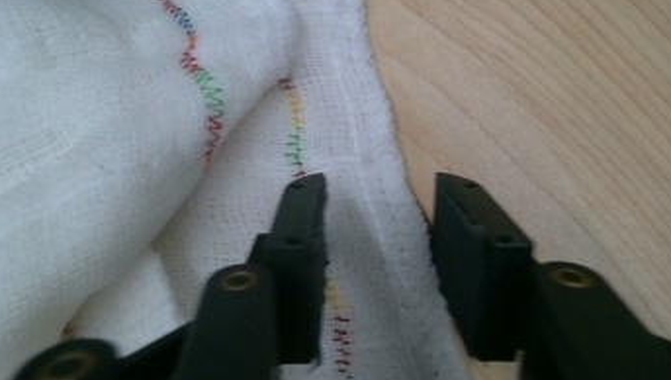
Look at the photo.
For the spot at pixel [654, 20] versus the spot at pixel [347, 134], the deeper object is the spot at pixel [654, 20].
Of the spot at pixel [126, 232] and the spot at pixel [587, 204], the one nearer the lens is the spot at pixel [126, 232].
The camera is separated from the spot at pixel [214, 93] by 92 mm.
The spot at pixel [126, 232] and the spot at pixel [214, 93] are 34 mm apart.
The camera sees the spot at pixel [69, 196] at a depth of 79 mm.
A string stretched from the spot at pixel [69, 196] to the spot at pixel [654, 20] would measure 161 mm.
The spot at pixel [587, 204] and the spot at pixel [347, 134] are 68 mm apart.
